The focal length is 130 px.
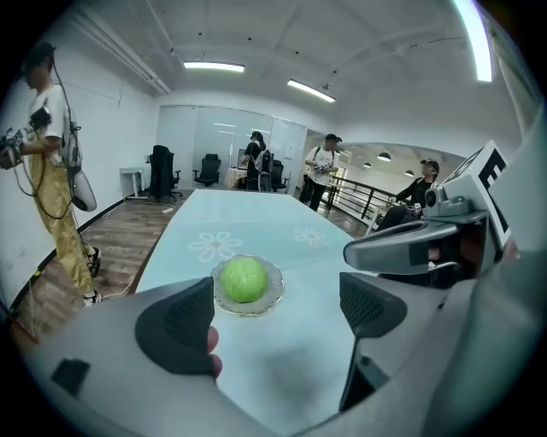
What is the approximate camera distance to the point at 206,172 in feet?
10.161

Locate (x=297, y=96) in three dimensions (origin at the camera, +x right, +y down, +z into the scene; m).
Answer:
(0.724, -3.812, 3.214)

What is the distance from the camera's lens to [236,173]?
2.864m

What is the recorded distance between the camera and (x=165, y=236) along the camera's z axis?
13.96 inches

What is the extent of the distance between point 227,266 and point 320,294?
232mm

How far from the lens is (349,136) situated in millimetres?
3591

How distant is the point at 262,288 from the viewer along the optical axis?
24.1 cm

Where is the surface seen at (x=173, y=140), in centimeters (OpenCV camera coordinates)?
(-281.2, -208.8, 270.0)

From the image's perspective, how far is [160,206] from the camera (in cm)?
218.0

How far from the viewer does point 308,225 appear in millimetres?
641

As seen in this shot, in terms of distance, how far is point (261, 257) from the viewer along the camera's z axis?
0.374m

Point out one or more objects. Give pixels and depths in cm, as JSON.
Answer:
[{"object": "dish", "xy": [274, 294], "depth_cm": 26.5}, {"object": "cabbage", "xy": [244, 279], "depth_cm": 22.4}, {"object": "railing", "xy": [360, 201], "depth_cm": 369.9}]

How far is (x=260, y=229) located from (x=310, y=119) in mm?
4775

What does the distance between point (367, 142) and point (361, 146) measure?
0.682 meters

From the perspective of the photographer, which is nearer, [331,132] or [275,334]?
[275,334]

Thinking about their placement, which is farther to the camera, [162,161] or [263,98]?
[263,98]

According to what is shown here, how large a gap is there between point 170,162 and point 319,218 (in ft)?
9.366

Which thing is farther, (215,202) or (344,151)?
(344,151)
